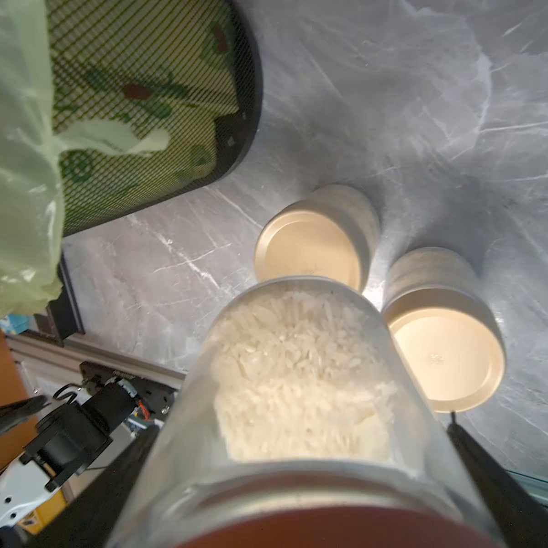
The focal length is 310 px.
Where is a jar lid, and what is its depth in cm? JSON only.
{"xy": [443, 324], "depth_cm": 19.7}
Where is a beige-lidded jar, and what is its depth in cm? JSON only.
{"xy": [318, 238], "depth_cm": 20.8}
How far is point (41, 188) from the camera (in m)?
0.12
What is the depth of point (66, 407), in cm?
45.4
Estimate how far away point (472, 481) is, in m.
0.08
